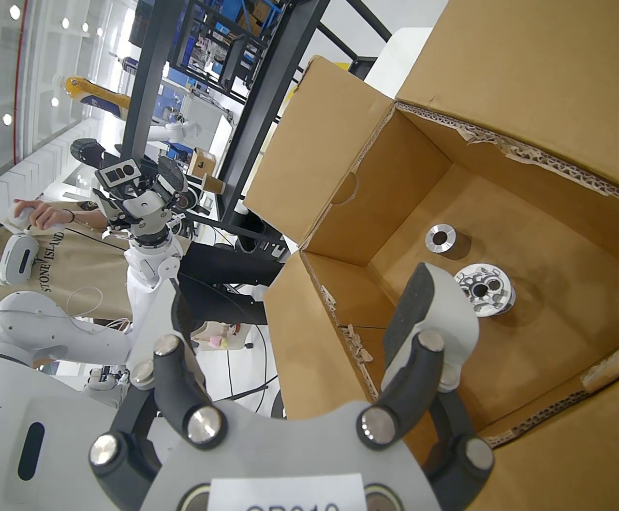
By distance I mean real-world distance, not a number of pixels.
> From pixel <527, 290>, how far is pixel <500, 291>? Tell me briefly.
Straight line: 0.049 m.
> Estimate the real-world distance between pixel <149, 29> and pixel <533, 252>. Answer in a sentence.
That's roughly 0.840 m.
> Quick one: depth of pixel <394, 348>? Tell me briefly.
About 0.085 m.
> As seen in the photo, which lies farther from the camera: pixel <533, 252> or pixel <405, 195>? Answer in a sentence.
Pixel <405, 195> is the more distant one.
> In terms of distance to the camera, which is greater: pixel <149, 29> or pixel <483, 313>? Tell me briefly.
Looks like pixel <149, 29>.
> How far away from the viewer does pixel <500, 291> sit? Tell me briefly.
Roughly 0.241 m.
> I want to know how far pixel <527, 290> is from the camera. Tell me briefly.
Approximately 0.254 m.
